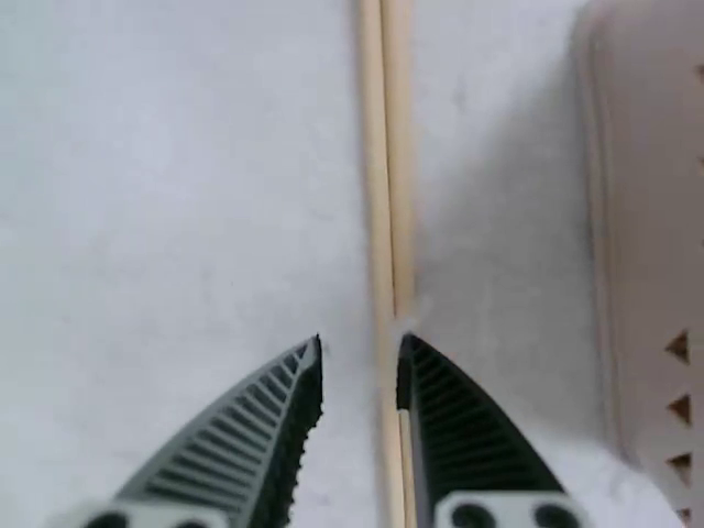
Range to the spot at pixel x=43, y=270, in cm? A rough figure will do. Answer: 15 cm
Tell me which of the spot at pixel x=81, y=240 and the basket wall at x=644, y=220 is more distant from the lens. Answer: the spot at pixel x=81, y=240
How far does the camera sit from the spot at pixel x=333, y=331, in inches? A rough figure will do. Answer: 6 in
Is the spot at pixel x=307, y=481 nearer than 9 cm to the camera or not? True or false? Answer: false
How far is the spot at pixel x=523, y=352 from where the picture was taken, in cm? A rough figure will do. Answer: 15 cm
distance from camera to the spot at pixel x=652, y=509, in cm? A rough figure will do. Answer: 16 cm
